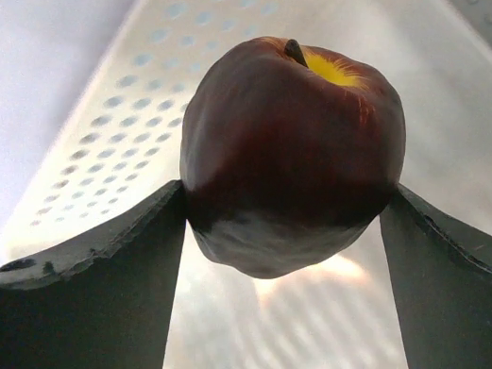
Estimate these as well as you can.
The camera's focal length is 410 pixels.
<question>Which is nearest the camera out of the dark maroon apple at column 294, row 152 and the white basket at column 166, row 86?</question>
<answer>The dark maroon apple.</answer>
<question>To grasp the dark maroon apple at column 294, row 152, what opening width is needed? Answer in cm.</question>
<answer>Somewhere near 6.5 cm.</answer>
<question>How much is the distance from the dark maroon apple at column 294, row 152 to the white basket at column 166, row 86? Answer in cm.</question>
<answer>Around 13.6 cm, point to point.</answer>
